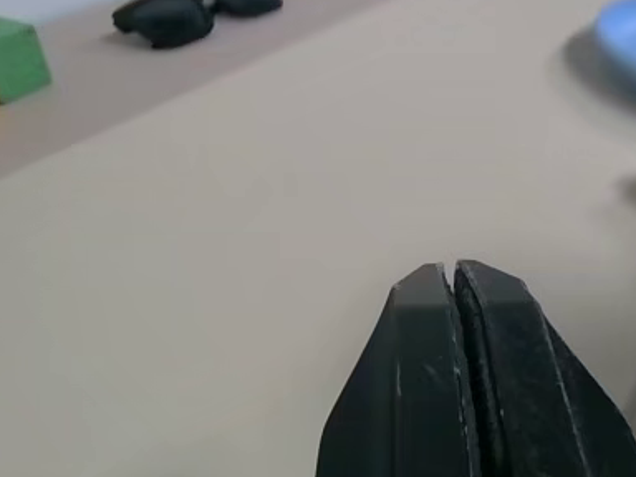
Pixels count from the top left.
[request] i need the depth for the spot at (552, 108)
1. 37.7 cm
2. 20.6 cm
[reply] 1
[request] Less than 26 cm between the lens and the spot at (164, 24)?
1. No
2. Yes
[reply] 1
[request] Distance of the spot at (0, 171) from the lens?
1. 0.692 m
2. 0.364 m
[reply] 2
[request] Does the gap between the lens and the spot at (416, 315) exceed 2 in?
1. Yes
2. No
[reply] 1
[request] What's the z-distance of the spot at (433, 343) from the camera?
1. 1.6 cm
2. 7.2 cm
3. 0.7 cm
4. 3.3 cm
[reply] 2
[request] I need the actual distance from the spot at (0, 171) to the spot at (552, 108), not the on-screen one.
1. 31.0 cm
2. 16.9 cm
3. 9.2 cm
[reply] 1
